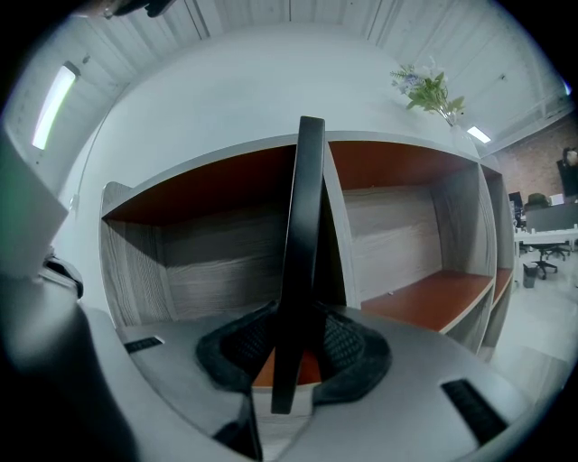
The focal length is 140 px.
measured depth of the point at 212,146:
23.6 cm
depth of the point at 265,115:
24.0 cm
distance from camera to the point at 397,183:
21.6 cm
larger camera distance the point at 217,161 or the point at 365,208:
the point at 365,208
